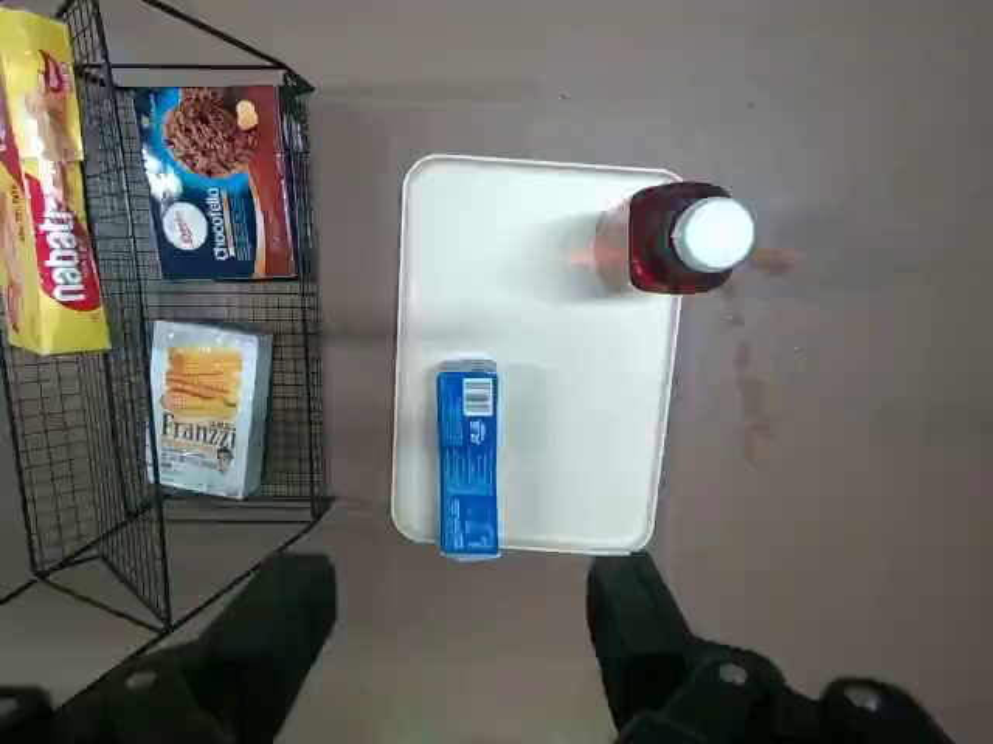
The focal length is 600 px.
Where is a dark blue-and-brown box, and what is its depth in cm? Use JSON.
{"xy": [222, 183], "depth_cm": 50.1}
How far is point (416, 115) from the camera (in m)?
0.548
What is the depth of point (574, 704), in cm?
65.7
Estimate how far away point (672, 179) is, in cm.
55.0
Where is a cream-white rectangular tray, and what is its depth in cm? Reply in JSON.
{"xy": [545, 355], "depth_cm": 58.5}
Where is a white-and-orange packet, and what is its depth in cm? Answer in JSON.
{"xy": [213, 408], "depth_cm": 55.0}
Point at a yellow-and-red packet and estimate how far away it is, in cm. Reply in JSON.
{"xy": [50, 192], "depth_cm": 35.3}
